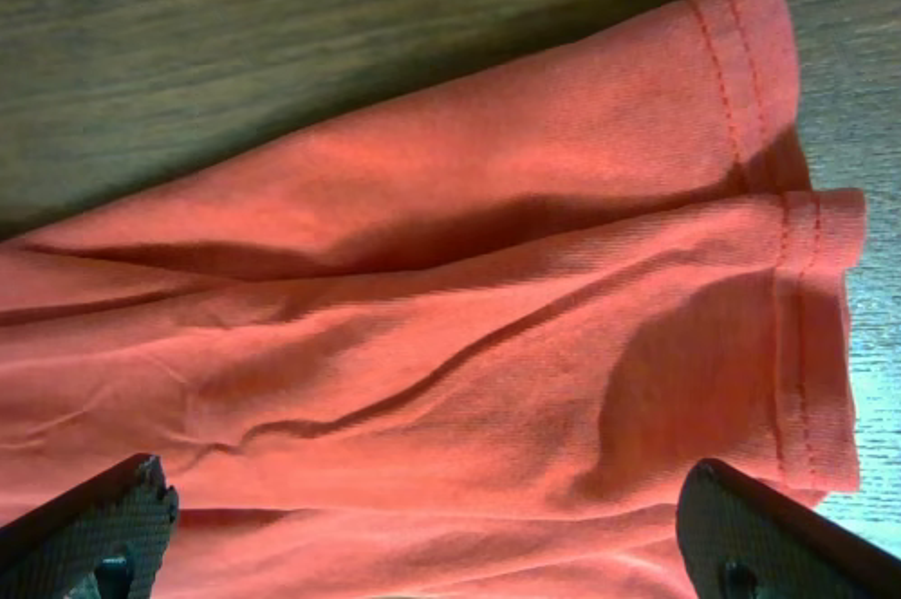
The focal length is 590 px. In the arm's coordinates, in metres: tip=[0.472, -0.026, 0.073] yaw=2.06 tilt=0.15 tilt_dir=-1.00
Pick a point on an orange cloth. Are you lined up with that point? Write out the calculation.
Orange cloth: at (436, 322)
Spot straight below the gripper: (459, 319)
Error right in the picture ≈ -0.006 m
Error up in the picture ≈ -0.001 m
Picture right, in the arm's axes = (cos(yaw), sin(yaw)) = (cos(2.06), sin(2.06)) = (-0.470, 0.883)
Picture up, in the arm's axes = (-sin(yaw), cos(yaw)) = (-0.883, -0.470)
Move = error right * picture right + error up * picture up = -0.006 * (-0.470, 0.883) + (-0.001) * (-0.883, -0.470) = (0.004, -0.005) m
Target = tip + move = (0.472, -0.026) + (0.004, -0.005) = (0.476, -0.031) m
Distance to move = sqrt(0.004^2 + (-0.005)^2) = 0.006 m
Lined up (within 0.02 m)? 0.006 < 0.02, so yes
